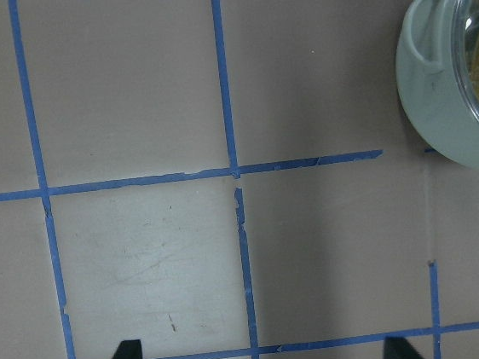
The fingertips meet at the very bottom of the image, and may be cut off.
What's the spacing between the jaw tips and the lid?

About 45 centimeters from the lid.

